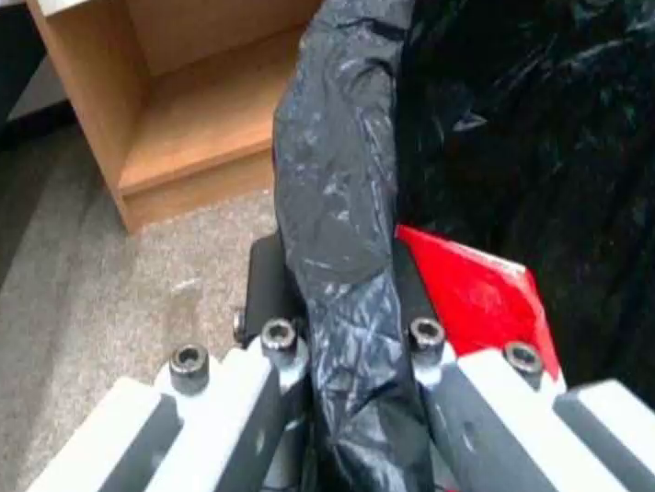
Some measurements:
Question: Is the spot at pixel column 218, row 299 in excess of 10 inches from the lens?
Answer: yes

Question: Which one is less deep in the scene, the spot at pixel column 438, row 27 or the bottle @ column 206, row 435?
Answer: not found

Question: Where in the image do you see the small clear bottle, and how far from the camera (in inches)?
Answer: no small clear bottle visible

Question: Tell me the distance from the viewpoint to the spot at pixel column 616, row 439.
Answer: about 2.9 inches

Question: Straight-line distance, the spot at pixel column 506, row 244 to the nightstand @ column 210, row 85?
Answer: about 26.1 inches

Question: Taking depth into account, what's the distance between the black bag @ column 356, row 205 and the spot at pixel column 590, row 193?
Answer: about 6.5 inches

